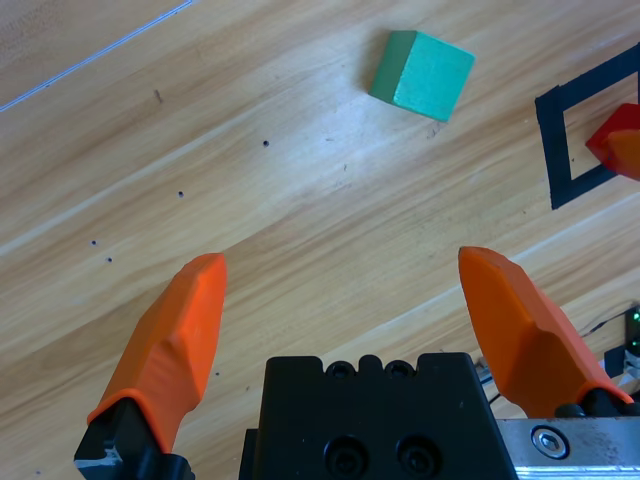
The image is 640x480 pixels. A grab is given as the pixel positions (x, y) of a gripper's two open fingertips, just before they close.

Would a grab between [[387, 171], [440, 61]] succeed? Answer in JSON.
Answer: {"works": false, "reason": "finger_hits_object"}

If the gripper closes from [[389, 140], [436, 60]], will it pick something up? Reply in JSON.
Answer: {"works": false, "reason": "finger_hits_object"}

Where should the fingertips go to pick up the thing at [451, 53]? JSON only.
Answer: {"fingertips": [[390, 116], [435, 30]]}

